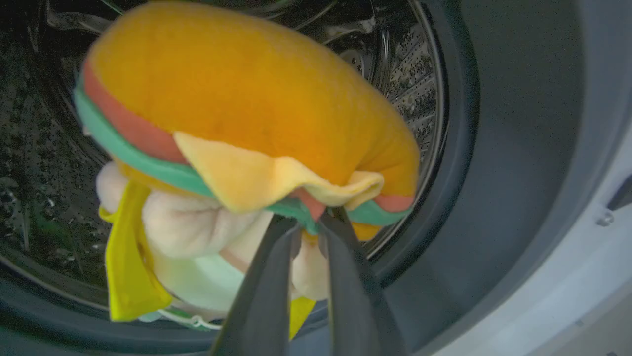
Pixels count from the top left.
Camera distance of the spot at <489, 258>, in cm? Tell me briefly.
Its depth is about 13.2 centimetres.

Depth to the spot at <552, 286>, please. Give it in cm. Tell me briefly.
Looks like 16.5 centimetres.

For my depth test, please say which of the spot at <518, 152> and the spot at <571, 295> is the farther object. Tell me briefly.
Farther: the spot at <571, 295>

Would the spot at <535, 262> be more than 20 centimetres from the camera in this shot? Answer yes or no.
No

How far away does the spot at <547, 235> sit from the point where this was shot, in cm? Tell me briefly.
Looks like 10.9 centimetres.

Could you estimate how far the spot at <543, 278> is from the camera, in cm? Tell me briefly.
I'd estimate 15.7 centimetres.

